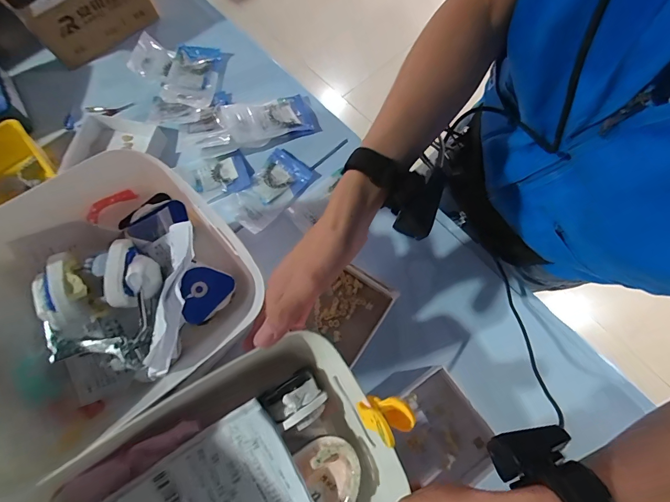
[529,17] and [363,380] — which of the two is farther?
[363,380]

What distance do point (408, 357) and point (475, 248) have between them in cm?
19.7

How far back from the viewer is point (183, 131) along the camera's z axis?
58.2 cm

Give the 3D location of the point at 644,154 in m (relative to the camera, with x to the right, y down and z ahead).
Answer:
(0.211, -0.066, 0.241)

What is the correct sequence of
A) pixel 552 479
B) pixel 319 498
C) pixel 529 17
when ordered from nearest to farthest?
pixel 552 479
pixel 529 17
pixel 319 498

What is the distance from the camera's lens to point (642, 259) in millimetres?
305

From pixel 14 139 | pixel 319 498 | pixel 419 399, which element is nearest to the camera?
pixel 319 498

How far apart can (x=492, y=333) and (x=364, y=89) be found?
4.822ft

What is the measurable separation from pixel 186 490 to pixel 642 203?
470mm

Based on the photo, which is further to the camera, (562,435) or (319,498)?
(319,498)

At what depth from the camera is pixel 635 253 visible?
1.017 feet

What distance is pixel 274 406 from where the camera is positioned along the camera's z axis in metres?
0.370

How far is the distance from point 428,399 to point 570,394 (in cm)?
19.8

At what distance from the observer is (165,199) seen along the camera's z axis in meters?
0.397

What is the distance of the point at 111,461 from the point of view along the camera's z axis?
335 millimetres

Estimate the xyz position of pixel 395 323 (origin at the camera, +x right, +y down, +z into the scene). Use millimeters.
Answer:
(87, 105, 521)

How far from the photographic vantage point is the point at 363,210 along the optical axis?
326mm

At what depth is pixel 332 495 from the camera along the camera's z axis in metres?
0.364

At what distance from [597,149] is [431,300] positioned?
301 millimetres

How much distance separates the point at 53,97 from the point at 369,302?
657 millimetres

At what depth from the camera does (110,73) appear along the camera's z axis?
25.19 inches

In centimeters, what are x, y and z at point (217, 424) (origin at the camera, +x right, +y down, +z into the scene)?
(-11.6, 17.2, 35.7)

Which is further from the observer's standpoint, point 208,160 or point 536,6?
point 208,160
